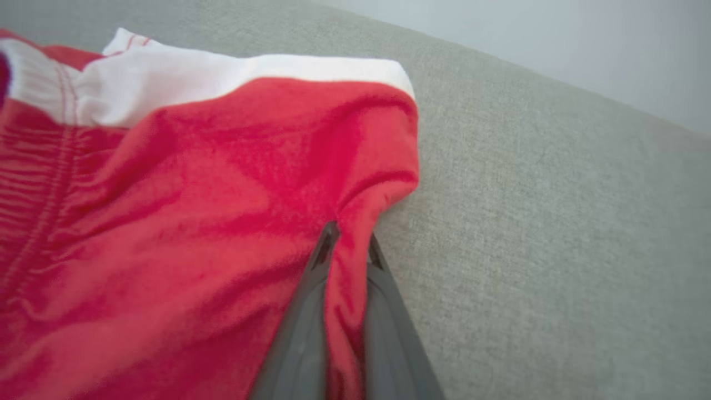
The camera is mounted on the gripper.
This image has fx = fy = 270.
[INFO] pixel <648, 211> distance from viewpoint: 140 mm
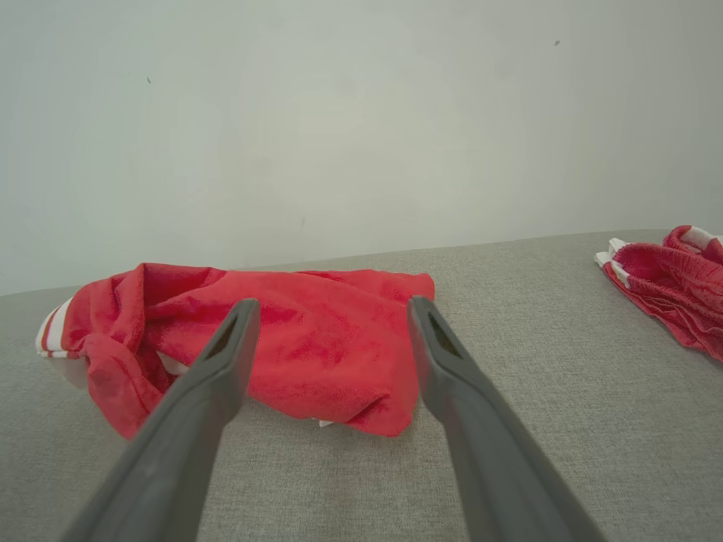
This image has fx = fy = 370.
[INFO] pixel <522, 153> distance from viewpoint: 546 mm
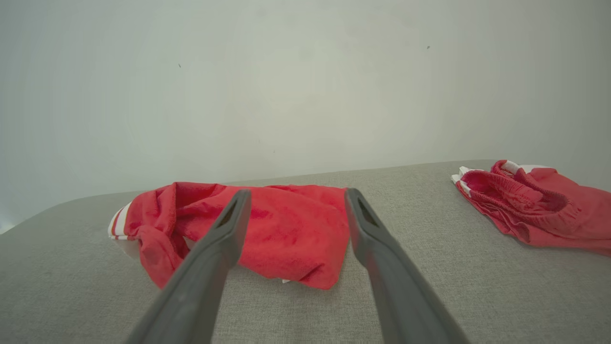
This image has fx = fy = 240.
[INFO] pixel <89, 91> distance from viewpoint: 600 mm
